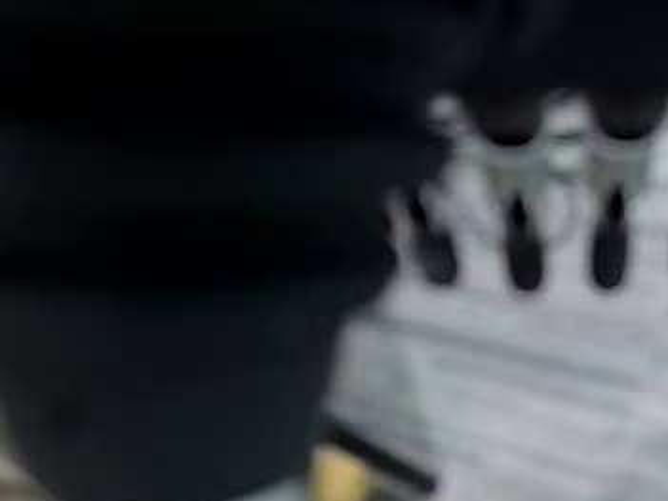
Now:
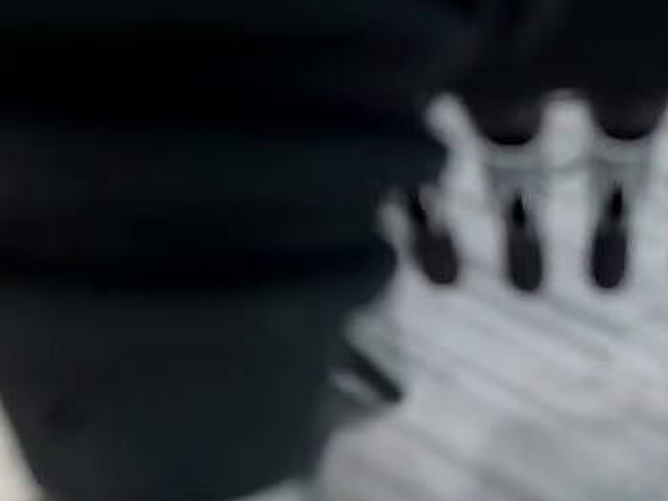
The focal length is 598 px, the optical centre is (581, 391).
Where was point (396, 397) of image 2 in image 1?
[431, 487]
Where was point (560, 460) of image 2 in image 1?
out of view
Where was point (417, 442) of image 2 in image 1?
out of view
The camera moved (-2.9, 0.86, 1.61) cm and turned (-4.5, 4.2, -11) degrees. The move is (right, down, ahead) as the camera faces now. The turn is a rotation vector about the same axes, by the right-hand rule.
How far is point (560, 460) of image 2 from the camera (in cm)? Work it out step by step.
Match in image 1: out of view, so can't triangulate
Depth ~ 60.4 cm
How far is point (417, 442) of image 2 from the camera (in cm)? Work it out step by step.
Match in image 1: out of view, so can't triangulate
Depth ~ 61.8 cm
